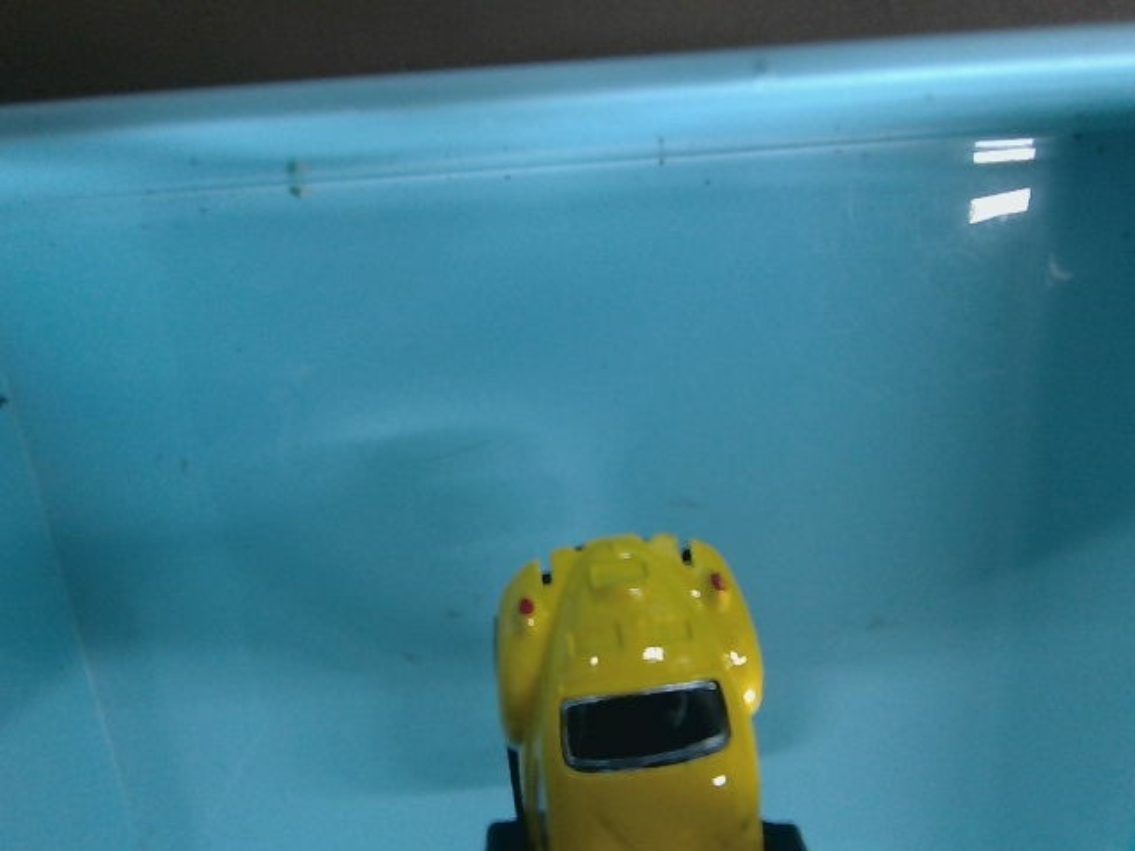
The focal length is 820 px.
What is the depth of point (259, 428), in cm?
20.8
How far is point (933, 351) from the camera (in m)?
0.203
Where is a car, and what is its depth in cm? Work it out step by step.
Position in the image: (628, 651)
Edges: (499, 693), (761, 693)
Apparent span = 761 - 499 = 262 px
Actual span ≈ 4.2 cm
Depth = focal length * actual span / apparent span = 820 * 4.2 / 262 = 13.1 cm
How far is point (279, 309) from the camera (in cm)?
20.0
